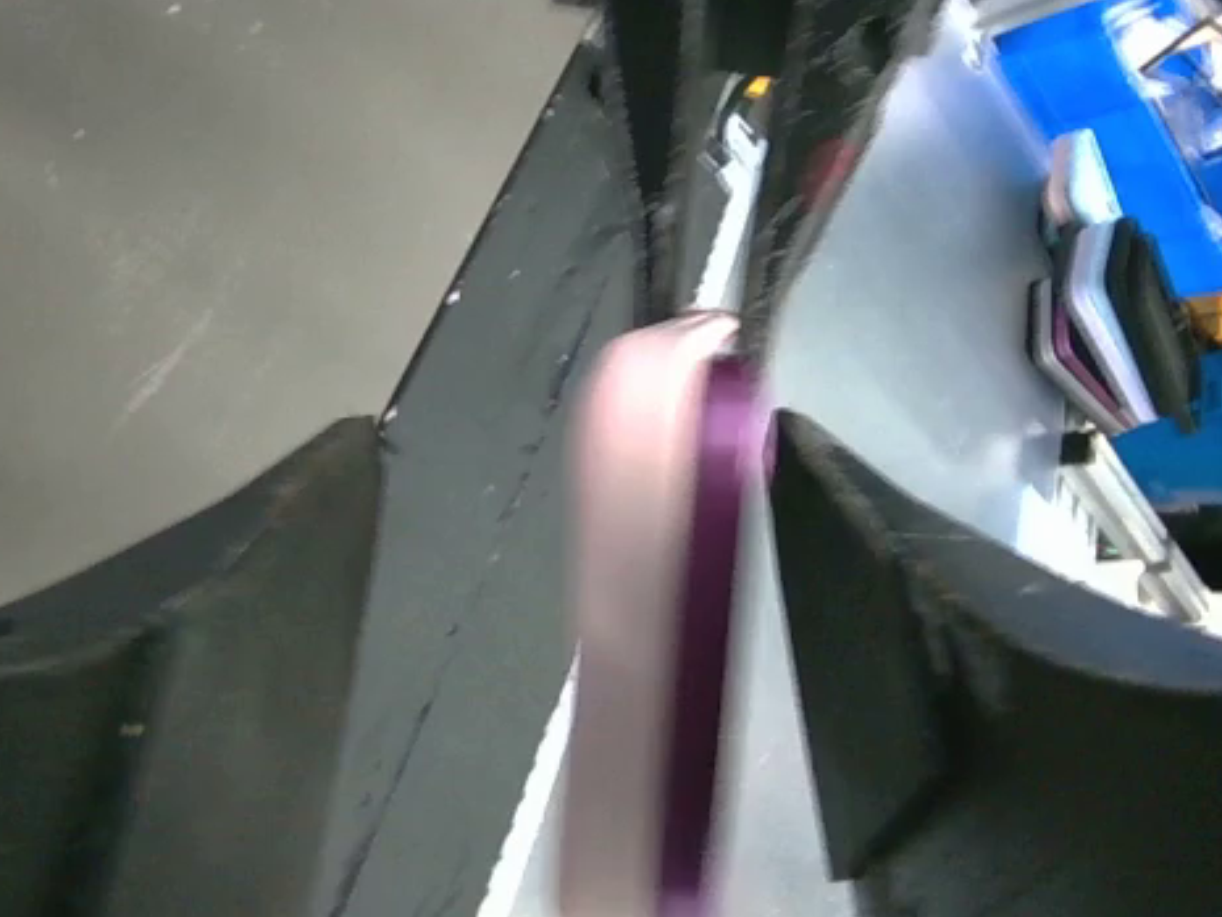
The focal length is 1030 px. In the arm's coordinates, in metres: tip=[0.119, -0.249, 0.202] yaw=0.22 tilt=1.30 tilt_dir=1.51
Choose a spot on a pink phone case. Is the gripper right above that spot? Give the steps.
Pink phone case: at (668, 426)
Spot straight below the gripper: (569, 441)
Offset right in the picture ≈ -0.009 m, ignoring height (the point only appears right of the landing spot because of the viewpoint)
Offset up in the picture ≈ -0.003 m
Picture right, in the arm's axes = (cos(yaw), sin(yaw)) = (cos(0.22), sin(0.22)) = (0.976, 0.218)
Picture up, in the arm's axes = (-sin(yaw), cos(yaw)) = (-0.218, 0.976)
Move = offset right × picture right + offset up × picture up = -0.009 × (0.976, 0.218) + (-0.003) × (-0.218, 0.976) = (-0.008, -0.005) m
Goal = tip + move = (0.119, -0.249) + (-0.008, -0.005) = (0.111, -0.254) m
Distance to move = √((-0.008)² + (-0.005)²) = 0.009 m
Lined up (within 0.02 m)? 0.009 < 0.02, so yes
